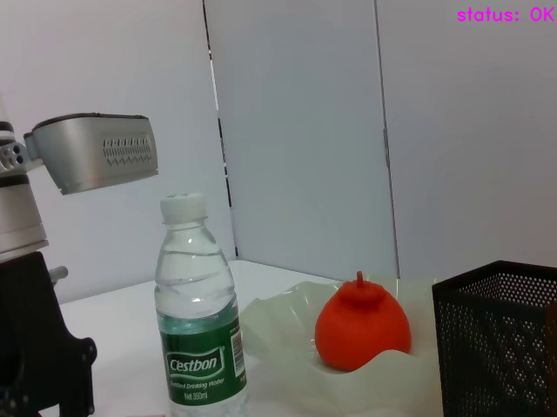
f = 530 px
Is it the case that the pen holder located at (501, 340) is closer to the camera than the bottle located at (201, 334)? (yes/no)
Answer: yes
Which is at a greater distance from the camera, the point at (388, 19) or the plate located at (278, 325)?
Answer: the point at (388, 19)
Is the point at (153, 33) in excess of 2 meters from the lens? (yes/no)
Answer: no
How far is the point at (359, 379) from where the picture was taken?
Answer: 0.369 meters
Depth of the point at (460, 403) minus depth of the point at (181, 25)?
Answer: -0.593 meters
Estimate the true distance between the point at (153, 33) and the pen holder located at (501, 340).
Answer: 0.780 meters
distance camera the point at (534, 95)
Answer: 0.493 meters
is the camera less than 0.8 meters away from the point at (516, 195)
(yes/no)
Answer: yes
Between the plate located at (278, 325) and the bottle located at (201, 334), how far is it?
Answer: 0.144 meters
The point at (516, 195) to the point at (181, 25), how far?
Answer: 0.644 meters
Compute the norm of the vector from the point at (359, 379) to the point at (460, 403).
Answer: 0.070 meters
